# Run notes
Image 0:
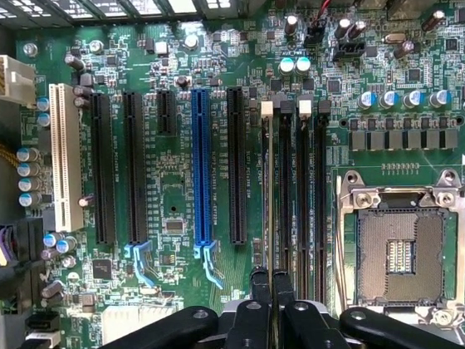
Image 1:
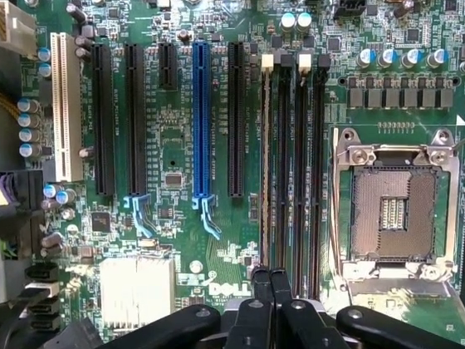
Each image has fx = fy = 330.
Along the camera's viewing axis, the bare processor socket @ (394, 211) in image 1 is 194 mm out.
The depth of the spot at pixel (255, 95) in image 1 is 198 mm.
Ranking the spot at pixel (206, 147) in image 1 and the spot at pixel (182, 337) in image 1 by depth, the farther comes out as the spot at pixel (206, 147) in image 1.
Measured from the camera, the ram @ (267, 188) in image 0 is 193 mm away.
